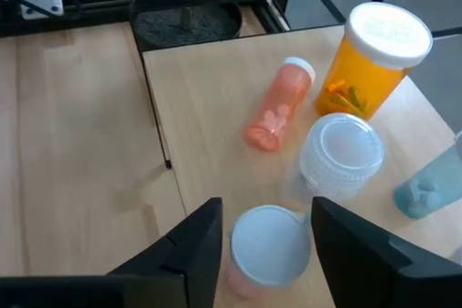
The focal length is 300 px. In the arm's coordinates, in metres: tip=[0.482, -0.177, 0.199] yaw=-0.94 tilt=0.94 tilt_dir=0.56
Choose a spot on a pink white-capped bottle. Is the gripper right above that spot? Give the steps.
Pink white-capped bottle: pixel (268, 254)
Where the gripper would land: (274, 212)
Error right in the picture ≈ -0.004 m
Error up in the picture ≈ -0.019 m
Picture right, in the arm's axes = (cos(yaw), sin(yaw)) = (cos(-0.94), sin(-0.94)) = (0.590, -0.808)
Picture up, in the arm's axes = (-sin(yaw), cos(yaw)) = (0.808, 0.590)
Move = error right × picture right + error up × picture up = -0.004 × (0.590, -0.808) + (-0.019) × (0.808, 0.590) = (-0.018, -0.008) m
Target = tip + move = (0.482, -0.177) + (-0.018, -0.008) = (0.464, -0.185) m
Distance to move = √((-0.018)² + (-0.008)²) = 0.01970 m
Lined up (within 0.02 m)? 0.01970 < 0.02, so yes
